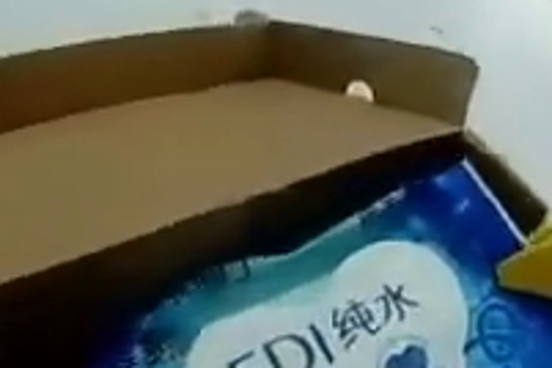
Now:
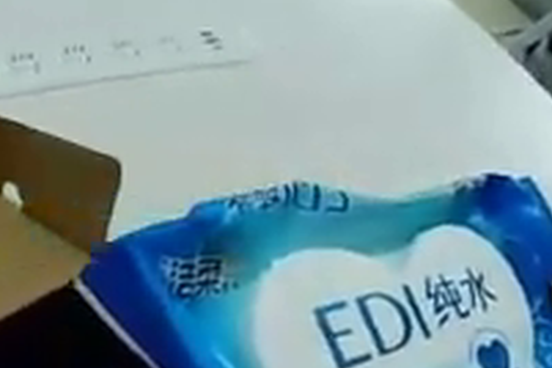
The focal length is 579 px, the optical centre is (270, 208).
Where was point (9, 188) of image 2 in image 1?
[356, 85]
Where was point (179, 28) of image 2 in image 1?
[410, 26]
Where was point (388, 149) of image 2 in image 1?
out of view
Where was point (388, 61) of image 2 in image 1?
out of view
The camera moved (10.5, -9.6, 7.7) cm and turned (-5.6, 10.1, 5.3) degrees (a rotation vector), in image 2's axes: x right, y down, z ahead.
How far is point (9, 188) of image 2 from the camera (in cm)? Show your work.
Same point in image 1: (356, 85)
Lens distortion: too large to triangulate
Estimated depth ≈ 25.6 cm
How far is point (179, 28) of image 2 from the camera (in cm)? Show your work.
Same point in image 1: (410, 26)
Lens distortion: too large to triangulate
Estimated depth ≈ 48.6 cm
